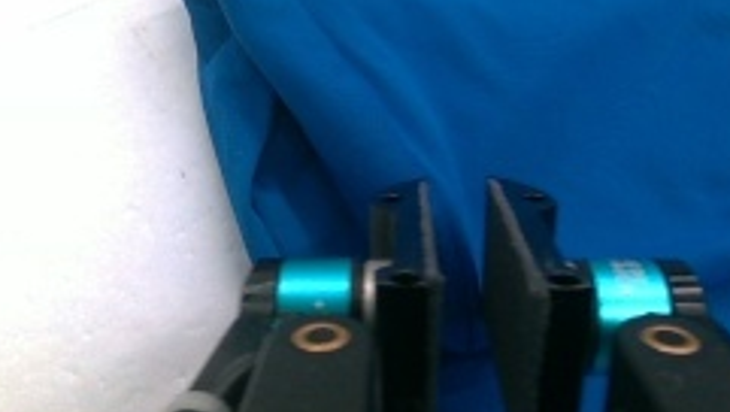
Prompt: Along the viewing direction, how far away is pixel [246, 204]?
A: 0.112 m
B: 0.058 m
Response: A: 0.112 m

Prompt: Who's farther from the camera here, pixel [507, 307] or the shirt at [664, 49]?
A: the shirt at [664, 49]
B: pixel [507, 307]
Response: A: the shirt at [664, 49]

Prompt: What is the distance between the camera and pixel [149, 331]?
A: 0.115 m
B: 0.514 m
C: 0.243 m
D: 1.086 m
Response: A: 0.115 m

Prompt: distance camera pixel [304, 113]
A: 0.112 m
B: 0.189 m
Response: A: 0.112 m

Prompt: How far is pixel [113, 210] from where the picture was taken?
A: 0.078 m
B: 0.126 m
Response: B: 0.126 m

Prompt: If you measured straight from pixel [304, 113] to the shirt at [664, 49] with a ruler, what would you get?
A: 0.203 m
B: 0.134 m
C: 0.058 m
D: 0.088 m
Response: D: 0.088 m

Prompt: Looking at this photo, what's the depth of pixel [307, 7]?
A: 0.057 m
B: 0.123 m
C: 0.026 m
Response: B: 0.123 m

